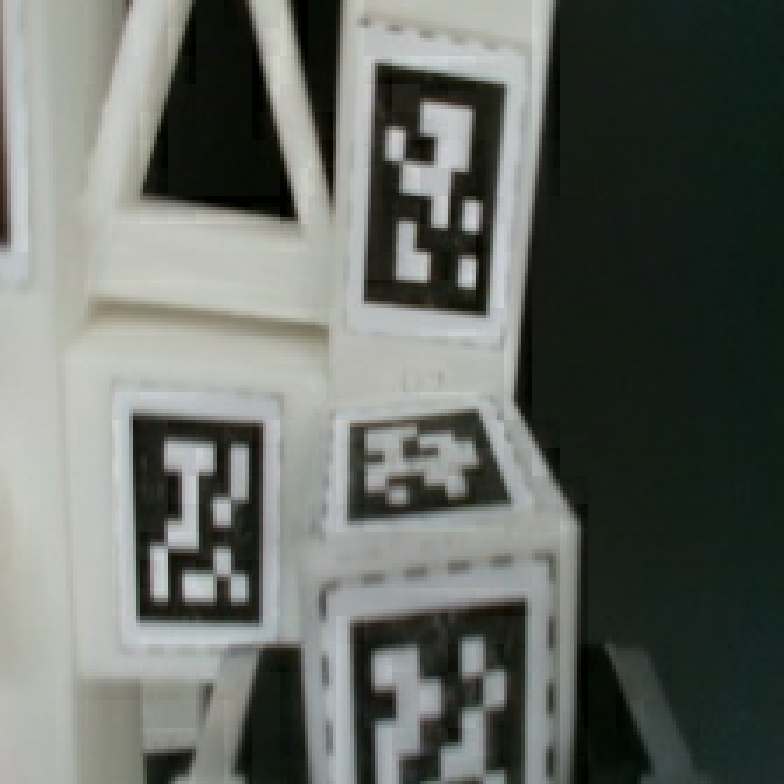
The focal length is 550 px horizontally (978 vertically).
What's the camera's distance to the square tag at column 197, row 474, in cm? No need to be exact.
9 centimetres
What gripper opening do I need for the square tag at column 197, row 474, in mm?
24 millimetres
